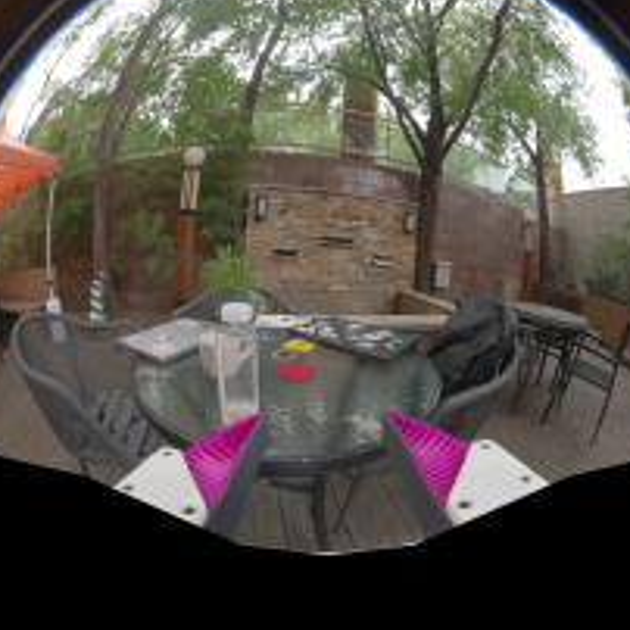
Report the depth value at the spot at pixel [444, 307]. No need to be exact. Approximately 2.8 m.
Ranking the spot at pixel [400, 123] and the spot at pixel [531, 169] by distance from the camera, which comes out farther? The more distant is the spot at pixel [531, 169].
How far would I have to move to get from the spot at pixel [391, 194] to the spot at pixel [400, 123] in a straight line? No need to be exact. About 1.2 m, straight-line.
Determine the distance from the spot at pixel [441, 238] to the spot at pixel [353, 169]. No need to be exact. Just about 1.8 m.
camera to the spot at pixel [366, 260] distance pls
No need to be exact. 3.7 m from the camera.
